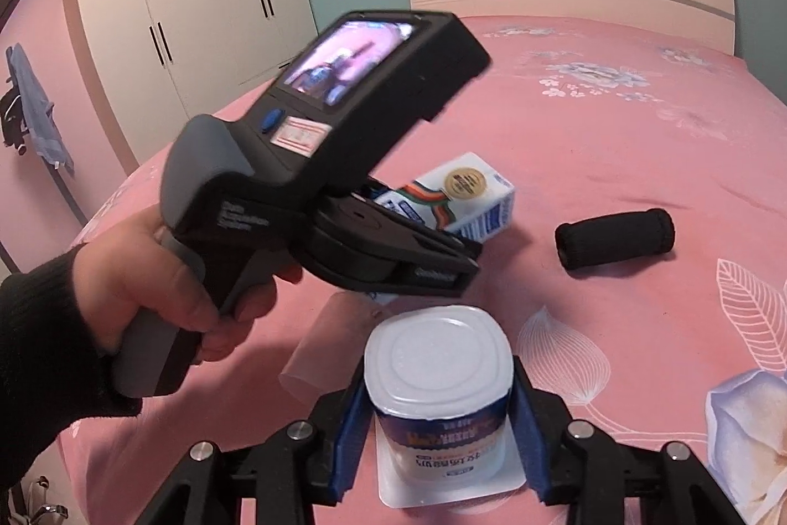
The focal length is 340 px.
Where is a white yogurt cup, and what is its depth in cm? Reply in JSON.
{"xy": [438, 374], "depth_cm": 9.8}
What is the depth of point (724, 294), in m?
0.17
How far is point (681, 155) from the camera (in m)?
0.29
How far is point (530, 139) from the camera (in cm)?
33.3
